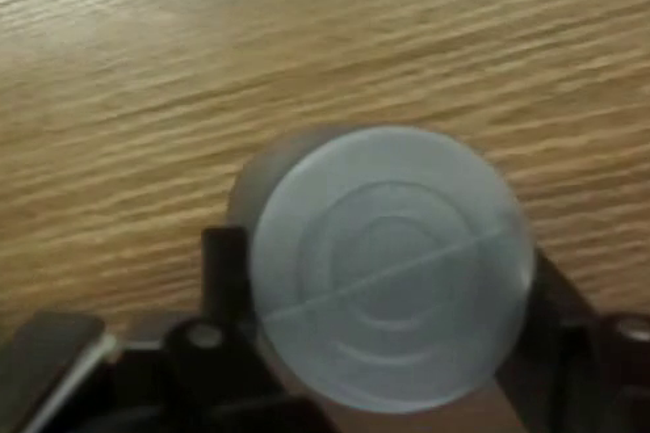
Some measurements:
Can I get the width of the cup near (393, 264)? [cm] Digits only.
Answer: 4.3
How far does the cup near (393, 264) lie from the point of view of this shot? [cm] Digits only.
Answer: 14.5
